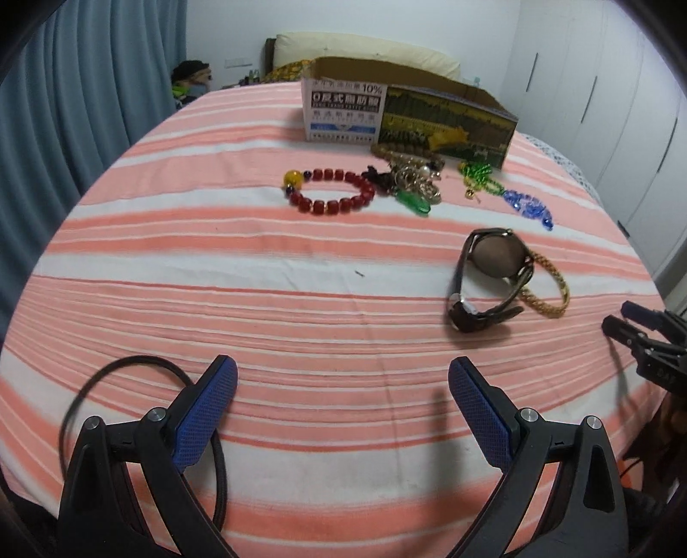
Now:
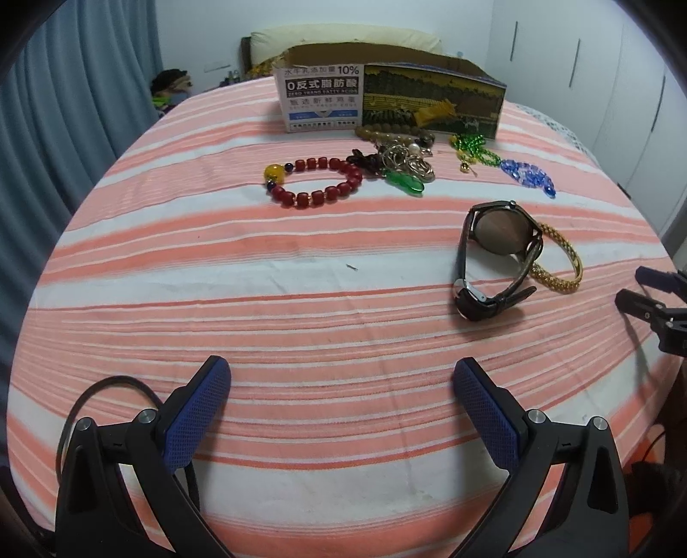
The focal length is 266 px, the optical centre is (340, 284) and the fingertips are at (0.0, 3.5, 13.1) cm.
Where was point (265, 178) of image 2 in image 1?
[284, 182]
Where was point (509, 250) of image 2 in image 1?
[503, 273]
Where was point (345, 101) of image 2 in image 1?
[365, 118]
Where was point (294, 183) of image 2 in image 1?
[311, 190]
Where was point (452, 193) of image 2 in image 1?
[455, 217]
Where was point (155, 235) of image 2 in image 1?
[172, 221]
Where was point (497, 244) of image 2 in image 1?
[492, 267]
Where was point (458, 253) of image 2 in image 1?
[456, 271]
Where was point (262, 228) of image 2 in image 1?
[278, 229]
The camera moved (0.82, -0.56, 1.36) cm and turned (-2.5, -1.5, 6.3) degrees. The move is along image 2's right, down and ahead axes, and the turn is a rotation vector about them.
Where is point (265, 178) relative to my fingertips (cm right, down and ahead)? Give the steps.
In image 1: (284, 182)
Lens distortion: too large to triangulate
Depth by eye ≈ 18.9 cm
Right of the camera ≈ -5.8 cm
Down from the camera ≈ -8.2 cm
Offset = (right, down, depth) - fingertips = (-5.8, -8.2, 18.9) - (0.0, 3.5, 13.1) = (-5.8, -11.7, 5.8) cm
Between the fingers? no
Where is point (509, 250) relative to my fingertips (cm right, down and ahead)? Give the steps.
In image 1: (503, 273)
Lens distortion: too large to triangulate
Depth by eye ≈ 14.3 cm
Right of the camera ≈ 10.7 cm
Down from the camera ≈ -2.2 cm
Offset = (right, down, depth) - fingertips = (10.7, -2.2, 14.3) - (0.0, 3.5, 13.1) = (10.7, -5.7, 1.2) cm
Between the fingers? no
